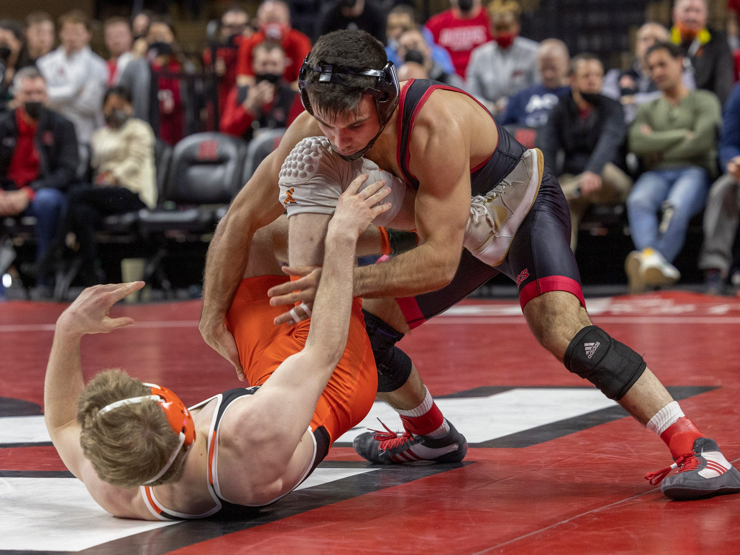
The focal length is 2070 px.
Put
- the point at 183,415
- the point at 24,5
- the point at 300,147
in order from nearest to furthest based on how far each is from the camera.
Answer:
1. the point at 183,415
2. the point at 300,147
3. the point at 24,5

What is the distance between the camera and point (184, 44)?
92.9ft

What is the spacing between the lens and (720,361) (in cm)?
932

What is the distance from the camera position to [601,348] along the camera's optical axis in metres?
5.24

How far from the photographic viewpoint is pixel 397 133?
5340mm

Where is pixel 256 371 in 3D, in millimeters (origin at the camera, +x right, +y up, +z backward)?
(-287, -239, -5243)

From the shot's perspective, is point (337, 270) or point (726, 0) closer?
point (337, 270)

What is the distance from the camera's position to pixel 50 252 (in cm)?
1756

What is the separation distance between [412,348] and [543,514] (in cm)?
643

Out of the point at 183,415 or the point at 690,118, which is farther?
the point at 690,118

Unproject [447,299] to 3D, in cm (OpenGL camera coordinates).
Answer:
(23, -7, -617)

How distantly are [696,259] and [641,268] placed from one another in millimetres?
1997

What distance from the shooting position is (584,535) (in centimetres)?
427

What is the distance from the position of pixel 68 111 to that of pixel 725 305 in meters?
8.59

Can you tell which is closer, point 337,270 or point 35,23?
point 337,270

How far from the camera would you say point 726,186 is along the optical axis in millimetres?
14700

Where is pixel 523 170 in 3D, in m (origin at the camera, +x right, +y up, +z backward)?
(0.44, 0.31, -5.95)

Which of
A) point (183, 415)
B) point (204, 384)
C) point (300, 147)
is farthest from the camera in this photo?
point (204, 384)

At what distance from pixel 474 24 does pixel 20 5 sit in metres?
13.4

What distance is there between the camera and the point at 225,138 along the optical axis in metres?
18.3

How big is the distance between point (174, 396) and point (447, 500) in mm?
921

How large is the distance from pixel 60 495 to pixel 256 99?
41.7 ft

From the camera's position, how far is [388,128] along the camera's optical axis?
5.34m
